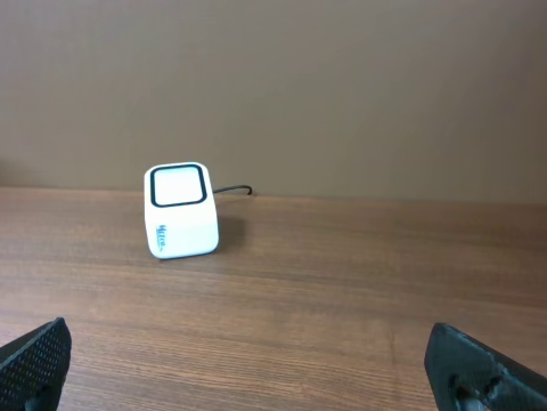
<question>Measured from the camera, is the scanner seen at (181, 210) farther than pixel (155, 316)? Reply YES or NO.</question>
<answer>YES.</answer>
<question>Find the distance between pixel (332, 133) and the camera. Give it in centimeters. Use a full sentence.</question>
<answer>Pixel (332, 133) sits 57.8 cm from the camera.</answer>
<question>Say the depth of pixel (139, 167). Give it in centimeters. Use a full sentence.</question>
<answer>Seen from the camera, pixel (139, 167) lies at a depth of 64.1 cm.</answer>
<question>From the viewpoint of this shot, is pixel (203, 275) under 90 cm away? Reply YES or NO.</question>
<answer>YES.</answer>
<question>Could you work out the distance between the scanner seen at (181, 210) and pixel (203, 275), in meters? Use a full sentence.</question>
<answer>distance from the scanner seen at (181, 210) to pixel (203, 275) is roughly 0.084 m</answer>
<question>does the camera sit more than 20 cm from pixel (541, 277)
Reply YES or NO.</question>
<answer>YES.</answer>
